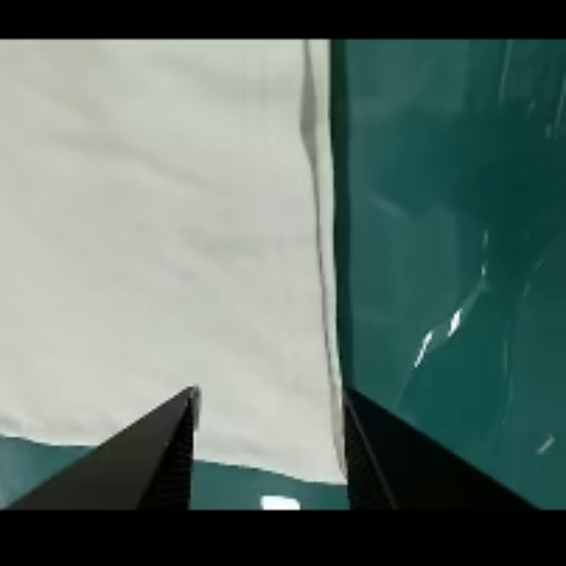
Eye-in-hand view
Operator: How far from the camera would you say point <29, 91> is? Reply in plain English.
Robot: The distance from the camera to point <29, 91> is 25 cm.
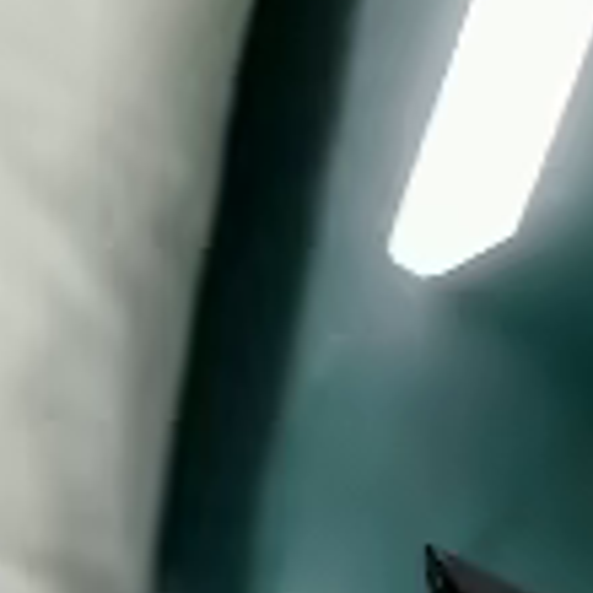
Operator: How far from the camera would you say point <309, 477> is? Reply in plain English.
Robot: The distance from the camera to point <309, 477> is 19 cm.
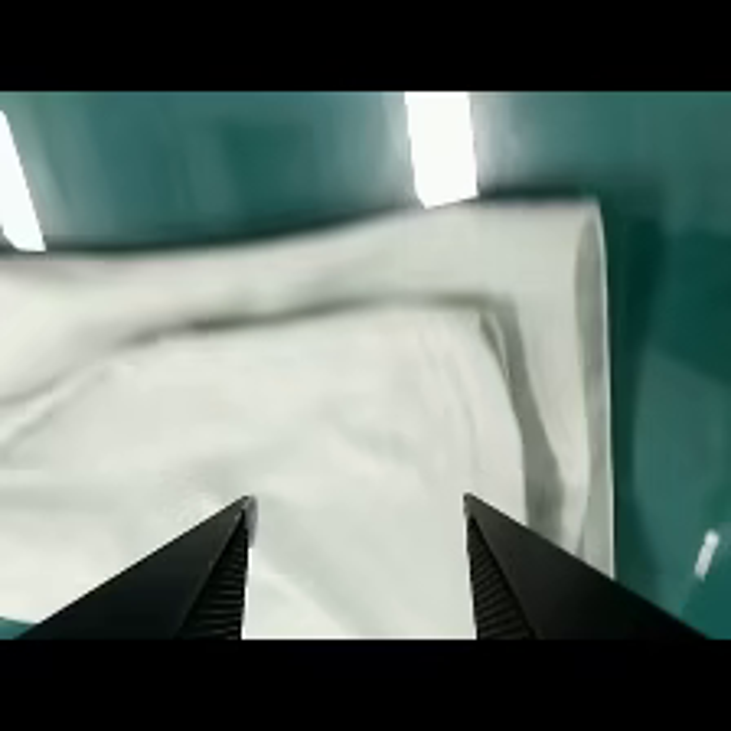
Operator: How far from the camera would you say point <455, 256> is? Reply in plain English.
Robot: The distance from the camera to point <455, 256> is 21 cm.
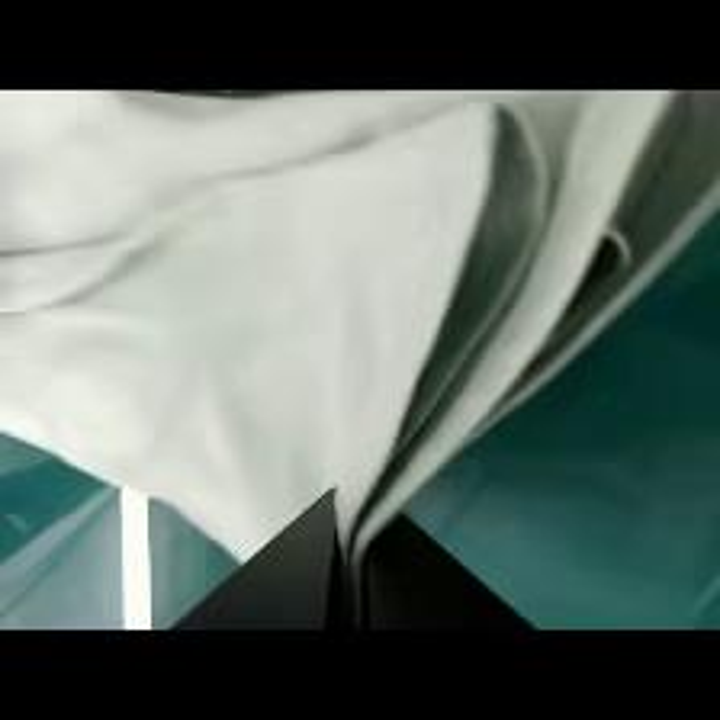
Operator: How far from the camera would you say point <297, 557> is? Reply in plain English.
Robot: The distance from the camera to point <297, 557> is 13 cm.
